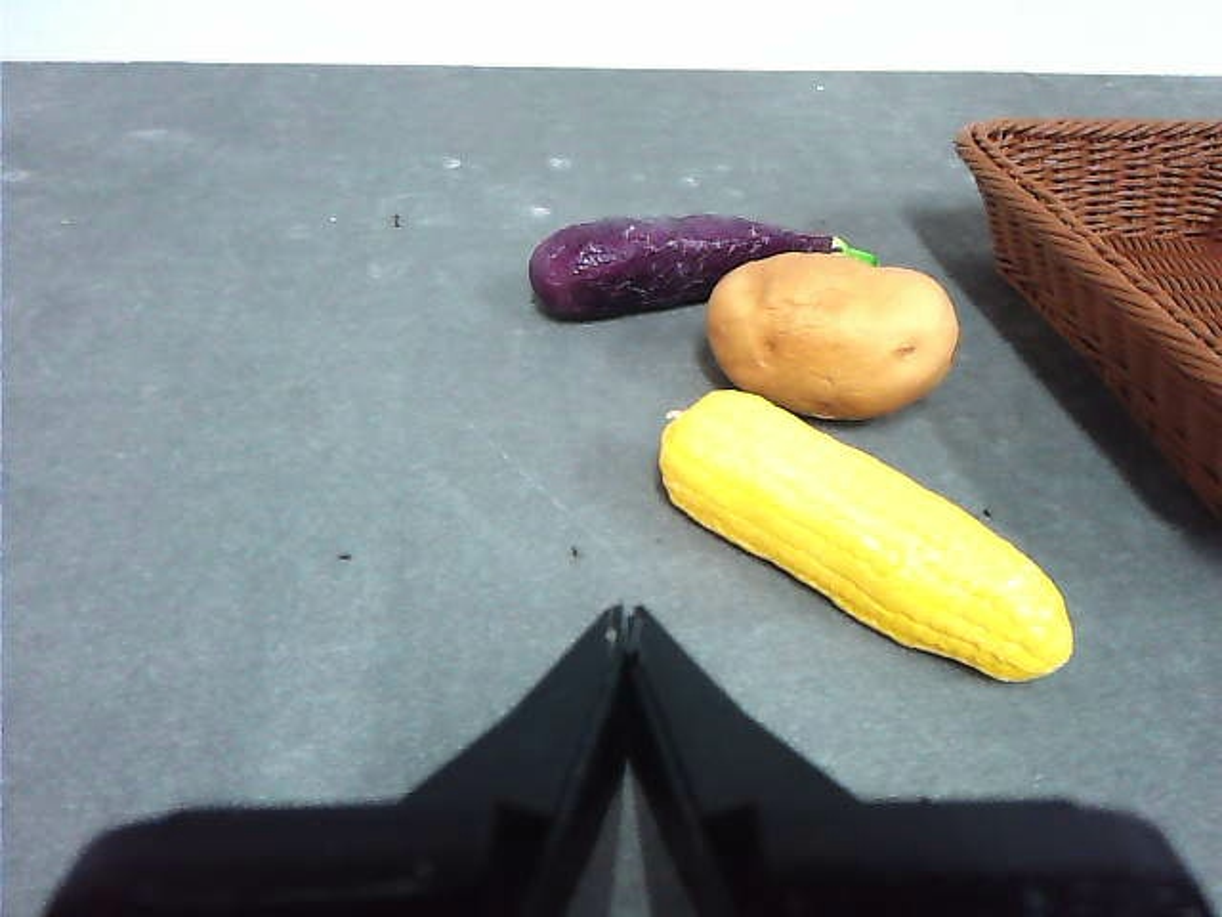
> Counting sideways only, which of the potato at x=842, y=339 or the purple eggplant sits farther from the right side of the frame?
The purple eggplant.
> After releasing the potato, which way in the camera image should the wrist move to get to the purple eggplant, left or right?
Left.
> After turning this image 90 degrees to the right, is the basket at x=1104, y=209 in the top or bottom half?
Bottom.
